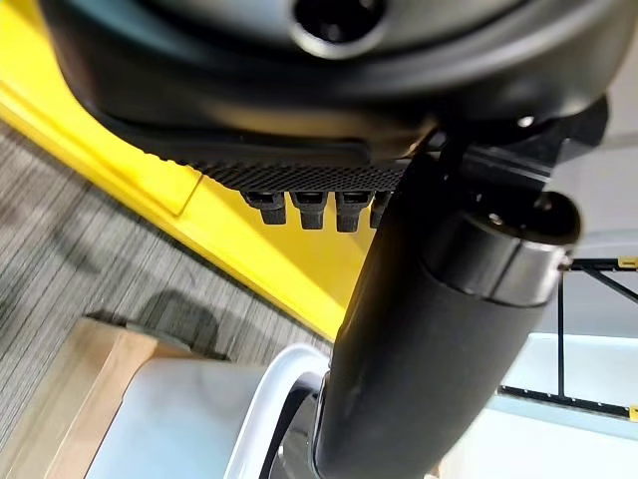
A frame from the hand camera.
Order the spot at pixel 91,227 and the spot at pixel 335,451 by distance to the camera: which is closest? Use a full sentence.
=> From the camera's viewpoint, the closer of the spot at pixel 91,227 and the spot at pixel 335,451 is the spot at pixel 335,451.
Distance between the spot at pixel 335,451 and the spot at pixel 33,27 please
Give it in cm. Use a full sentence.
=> Measured in 3D, the distance from the spot at pixel 335,451 to the spot at pixel 33,27 is 53.9cm.
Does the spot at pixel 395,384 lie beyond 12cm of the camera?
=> No
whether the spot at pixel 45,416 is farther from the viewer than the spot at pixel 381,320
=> Yes
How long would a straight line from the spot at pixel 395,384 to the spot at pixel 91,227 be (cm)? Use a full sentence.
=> The estimated distance from the spot at pixel 91,227 to the spot at pixel 395,384 is 67.8cm.
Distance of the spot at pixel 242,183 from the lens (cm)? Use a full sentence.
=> The spot at pixel 242,183 has a depth from the camera of 9.0cm.
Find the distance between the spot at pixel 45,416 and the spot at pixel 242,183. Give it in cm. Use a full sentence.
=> The estimated distance from the spot at pixel 242,183 to the spot at pixel 45,416 is 60.9cm.
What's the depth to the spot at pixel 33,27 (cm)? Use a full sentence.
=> Relative to the camera, the spot at pixel 33,27 sits at a depth of 33.8cm.
